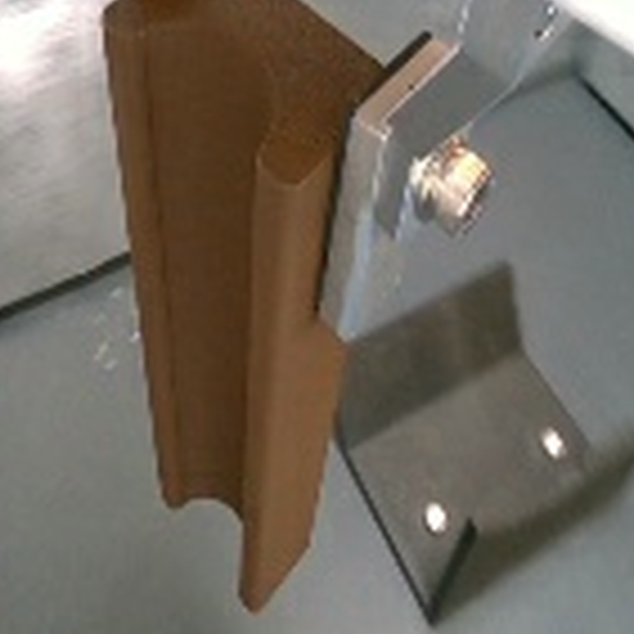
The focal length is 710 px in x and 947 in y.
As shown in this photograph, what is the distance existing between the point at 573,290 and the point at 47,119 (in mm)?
330

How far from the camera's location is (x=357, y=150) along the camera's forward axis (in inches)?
4.44

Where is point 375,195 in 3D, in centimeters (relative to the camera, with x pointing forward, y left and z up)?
(11.4, -0.9, 1.4)

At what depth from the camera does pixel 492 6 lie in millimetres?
104

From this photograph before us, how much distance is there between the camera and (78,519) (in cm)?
34.4

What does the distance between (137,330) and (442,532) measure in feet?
0.619

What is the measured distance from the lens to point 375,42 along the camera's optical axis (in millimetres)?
494

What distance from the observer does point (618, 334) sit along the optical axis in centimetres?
44.8

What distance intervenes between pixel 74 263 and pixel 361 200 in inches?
12.97

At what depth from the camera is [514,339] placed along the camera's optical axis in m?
0.419

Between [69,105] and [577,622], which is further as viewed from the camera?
[69,105]

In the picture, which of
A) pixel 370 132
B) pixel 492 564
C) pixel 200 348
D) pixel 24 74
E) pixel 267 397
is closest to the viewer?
pixel 370 132

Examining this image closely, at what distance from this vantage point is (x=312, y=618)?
1.105 ft

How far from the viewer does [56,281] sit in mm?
403

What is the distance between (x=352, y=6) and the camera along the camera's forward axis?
0.485 m

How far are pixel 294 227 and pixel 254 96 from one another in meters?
0.027

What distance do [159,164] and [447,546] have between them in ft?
0.829

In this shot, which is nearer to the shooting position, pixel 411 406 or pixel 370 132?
pixel 370 132

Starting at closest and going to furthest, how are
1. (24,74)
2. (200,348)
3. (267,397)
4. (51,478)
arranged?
(267,397) → (200,348) → (51,478) → (24,74)

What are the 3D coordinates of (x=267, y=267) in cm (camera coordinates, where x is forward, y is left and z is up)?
(12.3, 0.9, 0.6)

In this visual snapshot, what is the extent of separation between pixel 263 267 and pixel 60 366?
0.299 metres

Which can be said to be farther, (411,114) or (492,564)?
(492,564)

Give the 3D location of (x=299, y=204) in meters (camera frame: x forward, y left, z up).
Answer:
(0.116, 0.003, 0.014)
